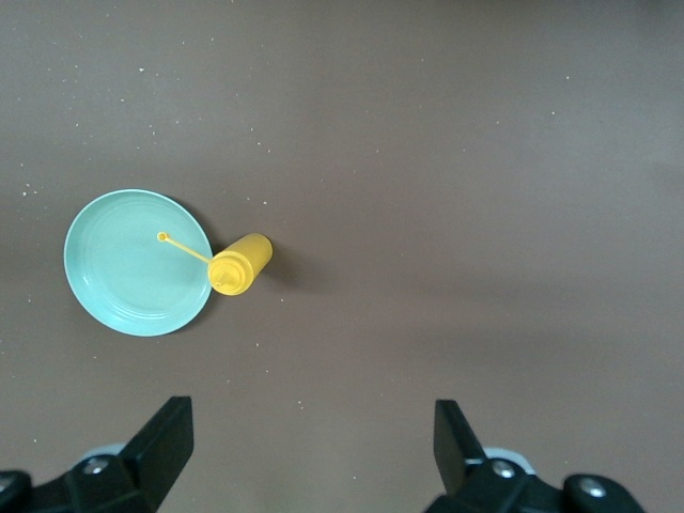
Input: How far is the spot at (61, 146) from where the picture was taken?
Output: 21.3 inches
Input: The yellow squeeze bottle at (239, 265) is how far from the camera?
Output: 16.6 inches
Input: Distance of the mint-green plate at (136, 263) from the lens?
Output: 22.2 inches
